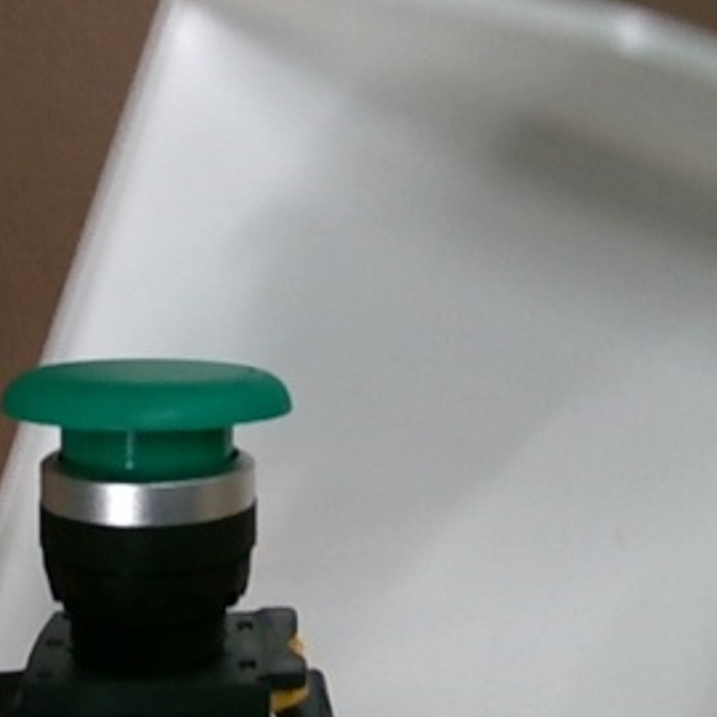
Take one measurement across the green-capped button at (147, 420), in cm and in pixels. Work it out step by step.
Real span ≈ 2.9 cm
Edges: (22, 420), (258, 420)
Apparent span = 258 − 22 = 236 px
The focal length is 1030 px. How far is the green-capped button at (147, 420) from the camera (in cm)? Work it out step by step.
Distance from the camera = focal length × real span / apparent span = 1030 × 2.9 / 236 = 12.7 cm
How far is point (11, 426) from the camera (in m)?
0.298
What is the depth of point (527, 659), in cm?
22.5
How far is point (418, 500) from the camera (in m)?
0.220
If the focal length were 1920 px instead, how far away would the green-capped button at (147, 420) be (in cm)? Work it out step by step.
Distance from the camera = focal length × real span / apparent span = 1920 × 2.9 / 236 = 23.6 cm
